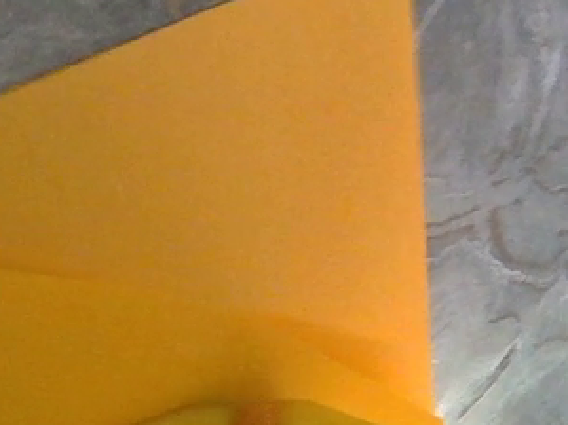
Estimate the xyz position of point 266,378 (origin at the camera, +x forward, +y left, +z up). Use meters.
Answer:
(0.096, 0.002, -0.021)

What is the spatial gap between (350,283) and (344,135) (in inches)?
0.91

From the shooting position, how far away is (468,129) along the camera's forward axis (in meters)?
0.119

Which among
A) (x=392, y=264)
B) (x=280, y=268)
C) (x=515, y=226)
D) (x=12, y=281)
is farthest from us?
(x=515, y=226)

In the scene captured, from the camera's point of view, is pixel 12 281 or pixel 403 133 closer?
pixel 12 281

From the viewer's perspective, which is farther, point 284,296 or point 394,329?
point 394,329

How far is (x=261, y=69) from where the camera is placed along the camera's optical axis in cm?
7.6

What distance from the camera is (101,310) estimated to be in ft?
0.237

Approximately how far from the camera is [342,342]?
109 mm

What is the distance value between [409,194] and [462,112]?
1.7 cm

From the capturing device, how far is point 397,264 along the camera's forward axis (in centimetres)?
11.3

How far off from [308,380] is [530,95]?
0.215ft

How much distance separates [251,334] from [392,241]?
2.9 centimetres

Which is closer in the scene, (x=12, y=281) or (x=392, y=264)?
(x=12, y=281)

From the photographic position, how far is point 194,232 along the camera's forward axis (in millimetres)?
78

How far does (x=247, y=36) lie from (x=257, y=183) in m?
0.017

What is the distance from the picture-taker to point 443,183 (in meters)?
0.119

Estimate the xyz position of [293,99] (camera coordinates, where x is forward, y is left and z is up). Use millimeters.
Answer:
(82, -1, 12)

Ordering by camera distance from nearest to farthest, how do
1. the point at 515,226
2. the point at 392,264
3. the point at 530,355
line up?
1. the point at 392,264
2. the point at 515,226
3. the point at 530,355

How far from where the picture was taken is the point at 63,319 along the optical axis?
0.226ft

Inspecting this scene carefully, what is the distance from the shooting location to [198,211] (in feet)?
0.252

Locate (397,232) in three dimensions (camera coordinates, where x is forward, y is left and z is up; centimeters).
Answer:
(11.0, -1.6, -0.3)
